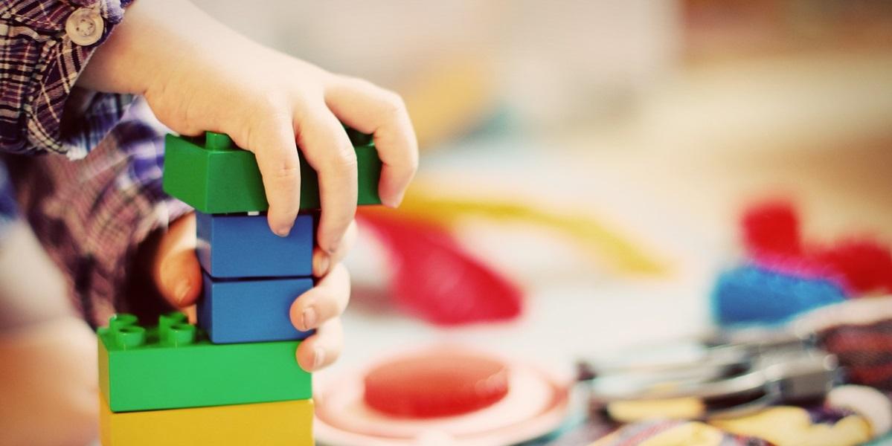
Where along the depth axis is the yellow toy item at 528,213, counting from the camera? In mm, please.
763

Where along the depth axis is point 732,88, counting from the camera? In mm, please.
936

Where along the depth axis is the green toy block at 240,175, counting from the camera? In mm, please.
395

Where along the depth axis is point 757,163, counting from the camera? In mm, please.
868

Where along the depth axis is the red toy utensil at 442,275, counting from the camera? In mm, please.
642

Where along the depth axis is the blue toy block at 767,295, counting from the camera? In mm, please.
548

